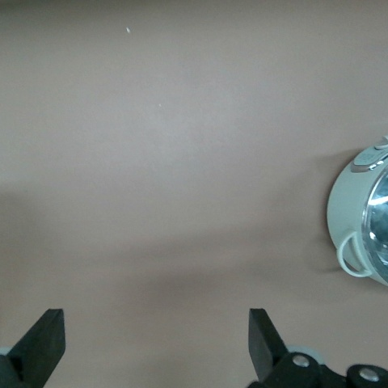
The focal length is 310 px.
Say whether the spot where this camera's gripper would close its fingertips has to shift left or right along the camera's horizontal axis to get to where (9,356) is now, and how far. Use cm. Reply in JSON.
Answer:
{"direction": "left", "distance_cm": 4.8}

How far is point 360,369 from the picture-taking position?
3.99 inches

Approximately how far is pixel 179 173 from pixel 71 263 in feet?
0.89

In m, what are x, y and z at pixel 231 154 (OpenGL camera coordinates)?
(0.068, 0.072, -0.580)

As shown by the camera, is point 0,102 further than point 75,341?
No

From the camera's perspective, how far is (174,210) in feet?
1.92

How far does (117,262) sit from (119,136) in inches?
9.37

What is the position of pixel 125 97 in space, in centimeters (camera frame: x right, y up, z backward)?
(-12.5, 17.5, -56.9)

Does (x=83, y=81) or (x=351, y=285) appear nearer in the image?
(x=83, y=81)

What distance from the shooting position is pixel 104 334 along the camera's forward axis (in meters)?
0.60

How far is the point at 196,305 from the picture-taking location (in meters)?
0.60

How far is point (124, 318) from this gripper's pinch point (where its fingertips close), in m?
0.48

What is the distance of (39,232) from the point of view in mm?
583

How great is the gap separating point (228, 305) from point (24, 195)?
1.453 feet

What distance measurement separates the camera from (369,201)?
1.493 feet

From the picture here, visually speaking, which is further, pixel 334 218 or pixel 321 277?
pixel 321 277

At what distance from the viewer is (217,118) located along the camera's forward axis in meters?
0.57

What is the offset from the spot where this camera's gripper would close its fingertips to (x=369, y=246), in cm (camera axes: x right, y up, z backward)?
(27.4, -1.3, -30.3)

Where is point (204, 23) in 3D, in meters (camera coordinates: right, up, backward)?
(0.018, 0.306, -0.562)

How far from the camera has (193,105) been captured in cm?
57.2

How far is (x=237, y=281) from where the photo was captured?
1.959ft

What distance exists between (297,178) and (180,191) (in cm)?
21.7

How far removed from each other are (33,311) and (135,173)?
1.117 feet

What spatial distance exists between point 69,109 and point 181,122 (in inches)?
8.19

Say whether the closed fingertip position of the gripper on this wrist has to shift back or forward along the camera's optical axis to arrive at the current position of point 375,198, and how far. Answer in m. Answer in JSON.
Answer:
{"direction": "forward", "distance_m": 0.294}
